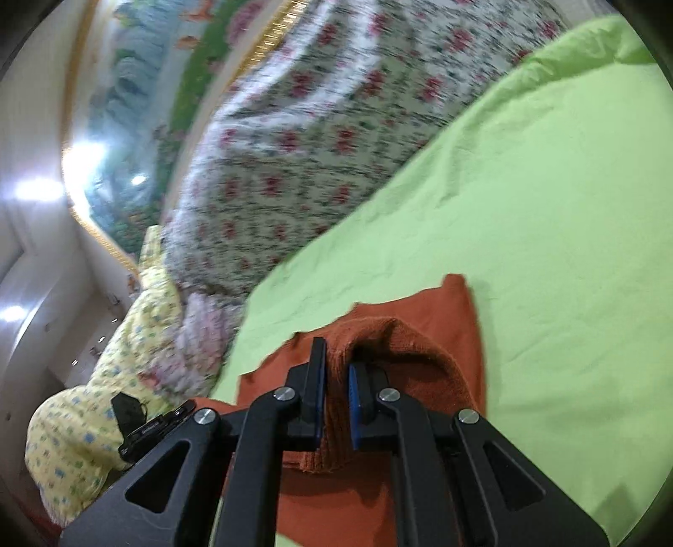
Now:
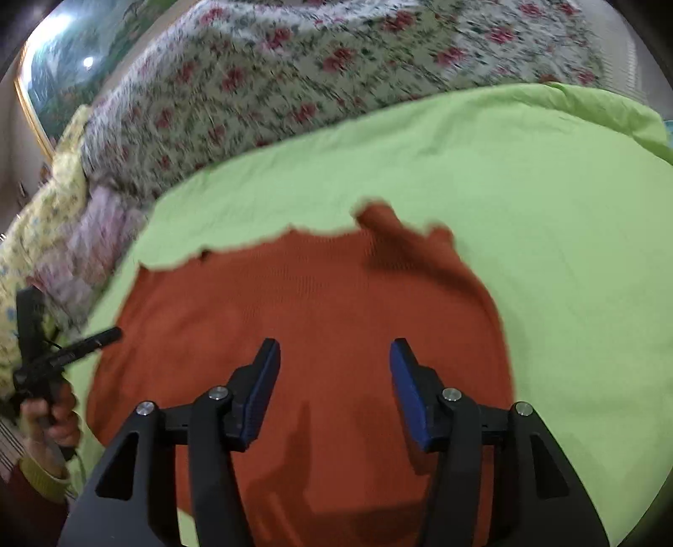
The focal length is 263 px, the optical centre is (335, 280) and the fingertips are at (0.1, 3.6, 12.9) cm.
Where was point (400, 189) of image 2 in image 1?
[434, 242]
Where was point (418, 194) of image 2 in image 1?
[448, 241]
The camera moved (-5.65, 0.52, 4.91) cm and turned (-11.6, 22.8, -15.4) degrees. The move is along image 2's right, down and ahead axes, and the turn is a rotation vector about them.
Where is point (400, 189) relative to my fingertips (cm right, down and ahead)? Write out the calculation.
In image 1: (434, 242)
Lens distortion: small
Corrected for the turn = (434, 242) rotated by (11.6, -22.8, 15.4) degrees = (341, 204)
Shift in x = 341 − 400 = -59 px
Pixels from centre = 341 − 335 = 6 px
Depth = (focal length × move right − pixels from centre × move ahead) ÷ shift = (263 × (-5.65) − 6 × 4.91) ÷ (-59) = (-1485.95 − 29.46) ÷ (-59) = -1515.41 ÷ (-59) = 25.7 cm
Right of the camera ≈ 6.8 cm
Down from the camera ≈ -9.6 cm
Offset = (right, down, depth) − fingertips = (6.8, -9.6, 25.7) − (0.1, 3.6, 12.9) = (6.7, -13.2, 12.8) cm
Would closing now pinch that exact spot? no
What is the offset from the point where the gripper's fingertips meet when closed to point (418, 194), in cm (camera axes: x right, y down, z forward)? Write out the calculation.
In image 1: (448, 241)
Lens distortion: small
Corrected for the turn = (448, 241) rotated by (11.6, -22.8, 15.4) degrees = (353, 207)
Shift in x = 353 − 418 = -65 px
Pixels from centre = 353 − 335 = 18 px
Depth = (focal length × move right − pixels from centre × move ahead) ÷ shift = (263 × (-5.65) − 18 × 4.91) ÷ (-65) = (-1485.95 − 88.38) ÷ (-65) = -1574.33 ÷ (-65) = 24.2 cm
Right of the camera ≈ 8.3 cm
Down from the camera ≈ -8.7 cm
Offset = (right, down, depth) − fingertips = (8.3, -8.7, 24.2) − (0.1, 3.6, 12.9) = (8.2, -12.3, 11.3) cm
Would closing now pinch that exact spot? no
